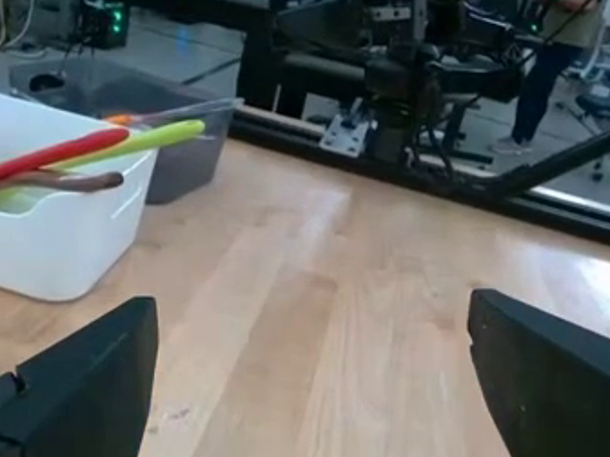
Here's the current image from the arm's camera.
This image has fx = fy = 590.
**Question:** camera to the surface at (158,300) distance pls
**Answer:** 39.2 cm

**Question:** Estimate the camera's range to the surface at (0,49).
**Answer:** 403.5 cm

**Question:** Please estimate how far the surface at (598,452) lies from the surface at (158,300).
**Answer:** 34.4 cm

